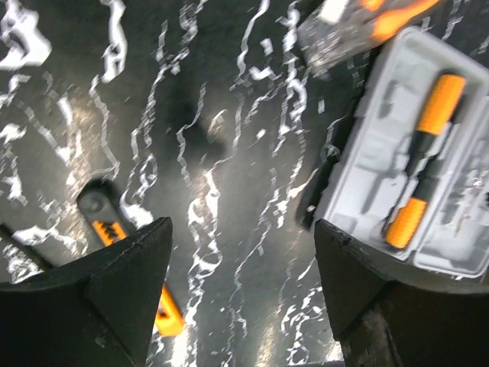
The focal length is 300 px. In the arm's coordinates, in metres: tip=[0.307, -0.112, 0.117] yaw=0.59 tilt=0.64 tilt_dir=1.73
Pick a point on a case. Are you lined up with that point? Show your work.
Case: pixel (383, 194)
Going straight down, the gripper lands at: (204, 173)
Error right in the image ≈ 0.168 m
Error up in the image ≈ -0.026 m
Image right, in the arm's axes = (cos(yaw), sin(yaw)) = (cos(0.59), sin(0.59)) = (0.831, 0.556)
Image up, in the arm's axes = (-sin(yaw), cos(yaw)) = (-0.556, 0.831)
Move = error right · image right + error up · image up = 0.168 · (0.831, 0.556) + (-0.026) · (-0.556, 0.831) = (0.154, 0.072) m
Goal = tip + move = (0.307, -0.112) + (0.154, 0.072) = (0.461, -0.040) m
Distance to move = √(0.154² + 0.072²) = 0.170 m
Lined up (within 0.02 m)? 0.170 ≥ 0.02, so no
